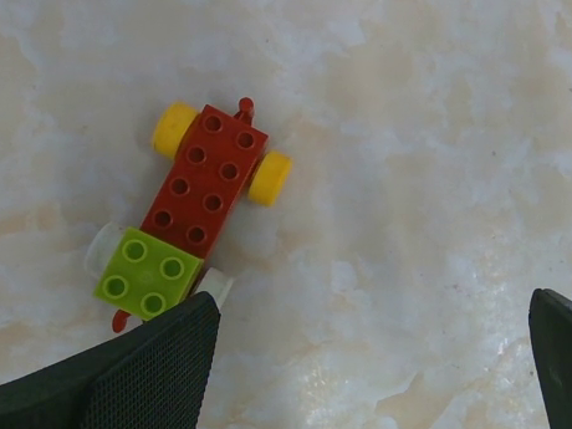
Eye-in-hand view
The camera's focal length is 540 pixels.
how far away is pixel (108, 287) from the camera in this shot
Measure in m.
About 0.228 metres from the camera.

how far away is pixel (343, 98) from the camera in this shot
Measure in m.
About 0.287 metres from the camera.

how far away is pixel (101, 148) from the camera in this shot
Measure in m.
About 0.281 metres from the camera.

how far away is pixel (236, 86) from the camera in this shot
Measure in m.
About 0.286 metres from the camera.

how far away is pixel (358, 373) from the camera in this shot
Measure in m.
About 0.276 metres from the camera.

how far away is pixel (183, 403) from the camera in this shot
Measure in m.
About 0.126 metres from the camera.

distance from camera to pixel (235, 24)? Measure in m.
The depth is 0.288 metres.

